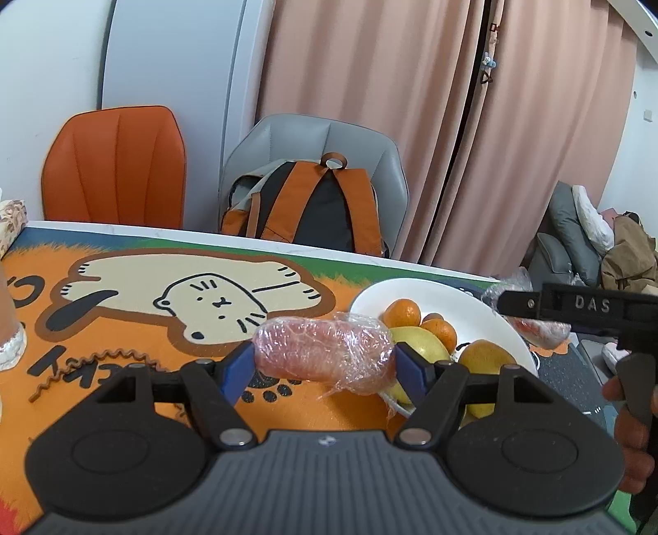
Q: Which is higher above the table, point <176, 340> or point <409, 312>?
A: point <409, 312>
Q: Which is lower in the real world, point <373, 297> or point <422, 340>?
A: point <373, 297>
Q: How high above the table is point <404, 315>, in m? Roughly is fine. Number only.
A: 0.04
